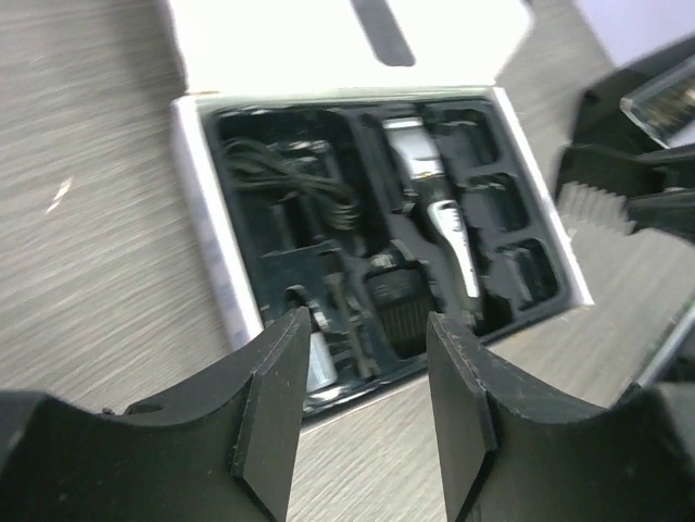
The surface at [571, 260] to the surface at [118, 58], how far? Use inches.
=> Estimated: 14.9 inches.
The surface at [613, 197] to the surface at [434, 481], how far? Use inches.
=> Estimated: 9.3 inches.
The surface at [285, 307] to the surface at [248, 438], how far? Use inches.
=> Estimated: 7.8 inches.
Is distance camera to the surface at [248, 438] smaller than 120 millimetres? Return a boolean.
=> true
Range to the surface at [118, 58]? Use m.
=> Close to 0.337 metres.
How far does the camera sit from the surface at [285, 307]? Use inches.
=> Depth: 10.9 inches.
